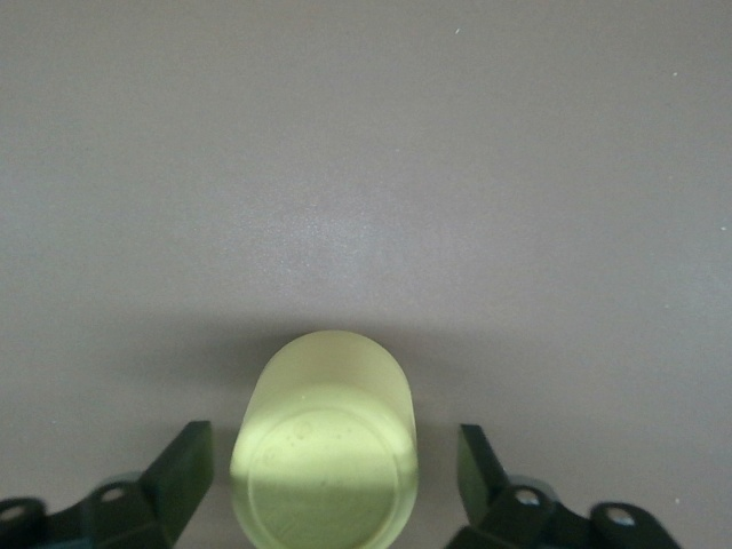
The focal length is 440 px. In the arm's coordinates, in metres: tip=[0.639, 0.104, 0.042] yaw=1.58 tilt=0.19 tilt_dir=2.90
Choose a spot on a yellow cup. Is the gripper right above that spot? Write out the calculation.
Yellow cup: pixel (324, 460)
Spot straight below the gripper: (339, 437)
Gap right in the picture ≈ -0.004 m
Gap up in the picture ≈ 0.004 m
Picture right, in the arm's axes = (cos(yaw), sin(yaw)) = (cos(1.58), sin(1.58)) = (-0.009, 1.000)
Picture up, in the arm's axes = (-sin(yaw), cos(yaw)) = (-1.000, -0.009)
Move = gap right · picture right + gap up · picture up = -0.004 · (-0.009, 1.000) + 0.004 · (-1.000, -0.009) = (-0.004, -0.004) m
Target = tip + move = (0.639, 0.104) + (-0.004, -0.004) = (0.635, 0.100) m
Distance to move = √((-0.004)² + (-0.004)²) = 0.006 m
Lined up (within 0.02 m)? 0.006 < 0.02, so yes
